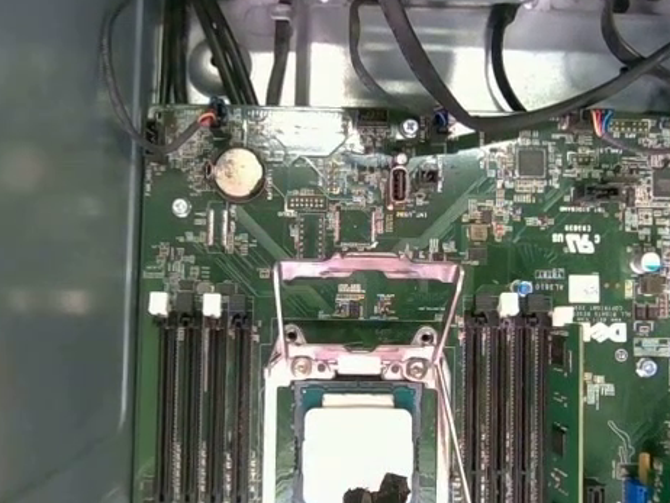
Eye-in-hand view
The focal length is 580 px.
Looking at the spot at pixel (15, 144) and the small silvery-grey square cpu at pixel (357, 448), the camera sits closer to the spot at pixel (15, 144).
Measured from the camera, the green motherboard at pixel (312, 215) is 24 cm away.
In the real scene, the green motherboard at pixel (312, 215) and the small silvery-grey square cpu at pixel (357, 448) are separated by 10 cm, point to point.
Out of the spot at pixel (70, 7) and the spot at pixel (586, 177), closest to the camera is the spot at pixel (70, 7).
